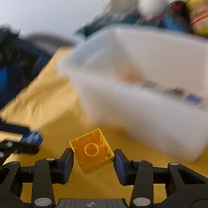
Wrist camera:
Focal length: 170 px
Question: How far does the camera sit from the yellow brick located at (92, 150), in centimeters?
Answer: The depth is 13.7 centimeters.

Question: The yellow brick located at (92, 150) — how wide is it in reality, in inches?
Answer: Just about 1.1 inches.

